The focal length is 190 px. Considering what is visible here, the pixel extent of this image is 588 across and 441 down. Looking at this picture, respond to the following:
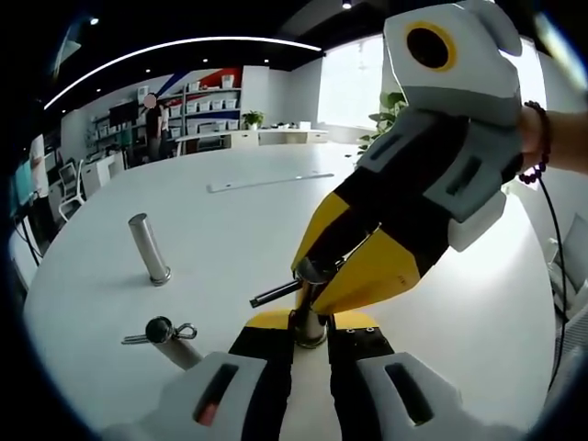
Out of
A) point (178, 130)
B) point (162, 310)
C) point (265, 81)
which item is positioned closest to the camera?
point (162, 310)

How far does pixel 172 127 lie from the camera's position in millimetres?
3536

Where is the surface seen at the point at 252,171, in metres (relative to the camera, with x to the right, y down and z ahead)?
(-0.139, -0.134, 0.470)

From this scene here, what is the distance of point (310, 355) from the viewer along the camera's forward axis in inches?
4.19

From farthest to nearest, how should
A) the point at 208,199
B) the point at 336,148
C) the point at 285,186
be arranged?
1. the point at 336,148
2. the point at 285,186
3. the point at 208,199

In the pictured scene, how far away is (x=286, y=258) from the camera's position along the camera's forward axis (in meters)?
0.191

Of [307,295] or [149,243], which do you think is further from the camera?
[149,243]

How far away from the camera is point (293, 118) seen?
15.784 ft

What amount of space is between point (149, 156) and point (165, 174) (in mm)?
3810

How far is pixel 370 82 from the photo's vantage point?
8.348 feet

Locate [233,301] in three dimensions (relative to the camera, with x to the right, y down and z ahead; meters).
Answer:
(-0.058, 0.062, 0.139)

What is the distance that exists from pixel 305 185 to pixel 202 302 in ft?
1.010

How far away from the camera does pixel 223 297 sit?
14.1 cm

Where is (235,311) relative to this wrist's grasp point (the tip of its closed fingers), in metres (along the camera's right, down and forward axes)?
(-0.058, 0.008, 0.016)

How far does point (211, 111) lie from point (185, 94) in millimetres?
925

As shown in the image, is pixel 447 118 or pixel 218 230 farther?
pixel 218 230

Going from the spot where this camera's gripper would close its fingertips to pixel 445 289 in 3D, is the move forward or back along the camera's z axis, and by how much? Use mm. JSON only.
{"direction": "forward", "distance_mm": 39}

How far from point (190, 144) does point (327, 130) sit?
2.894 m

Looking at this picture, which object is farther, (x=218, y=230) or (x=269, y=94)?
(x=269, y=94)

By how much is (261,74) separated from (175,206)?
570.0 centimetres

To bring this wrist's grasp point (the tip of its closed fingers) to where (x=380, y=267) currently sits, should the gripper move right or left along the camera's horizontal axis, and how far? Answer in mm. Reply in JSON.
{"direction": "right", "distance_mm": 24}

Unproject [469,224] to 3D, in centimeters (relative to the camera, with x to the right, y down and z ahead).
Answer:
(6.2, 0.0, 5.5)

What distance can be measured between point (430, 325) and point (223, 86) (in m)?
5.556

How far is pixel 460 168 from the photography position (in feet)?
0.202

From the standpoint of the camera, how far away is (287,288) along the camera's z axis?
8.6cm

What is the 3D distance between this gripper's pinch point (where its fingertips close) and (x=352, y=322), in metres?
0.034

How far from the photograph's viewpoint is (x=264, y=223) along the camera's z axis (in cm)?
24.8
